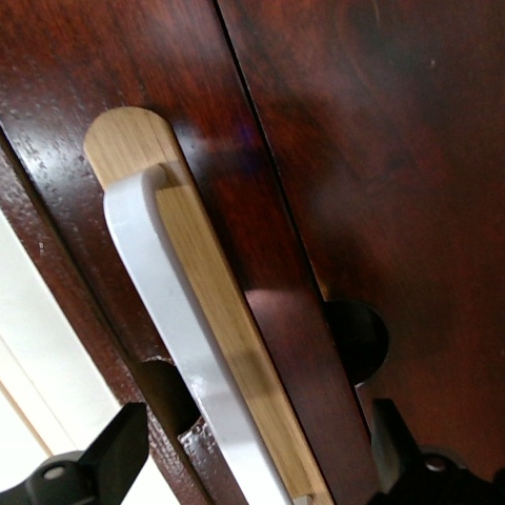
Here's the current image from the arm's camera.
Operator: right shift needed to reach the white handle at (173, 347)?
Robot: Nope.
